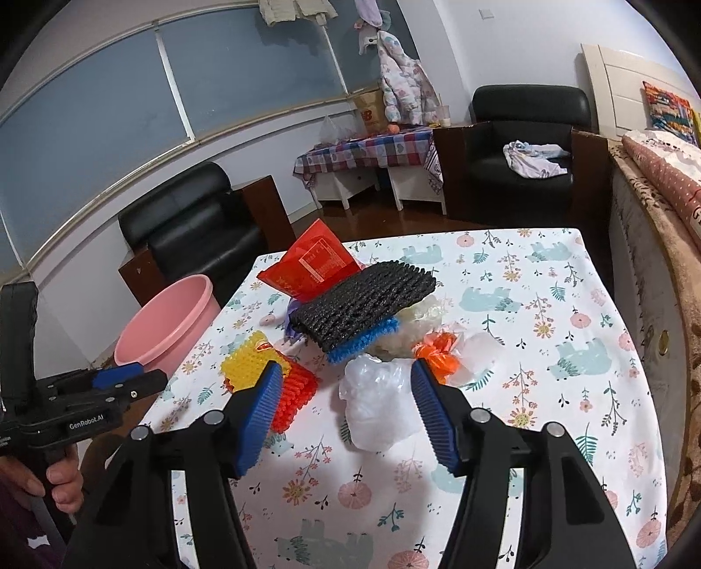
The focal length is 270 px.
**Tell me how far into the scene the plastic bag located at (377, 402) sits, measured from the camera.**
approximately 14.5 cm

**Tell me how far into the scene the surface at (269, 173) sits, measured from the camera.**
approximately 194.2 cm

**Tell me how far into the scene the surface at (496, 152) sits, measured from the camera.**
approximately 115.8 cm

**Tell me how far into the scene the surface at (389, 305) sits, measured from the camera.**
approximately 16.9 cm

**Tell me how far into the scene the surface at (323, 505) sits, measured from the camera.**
approximately 13.8 cm

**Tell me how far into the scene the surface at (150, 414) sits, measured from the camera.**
approximately 23.8 cm

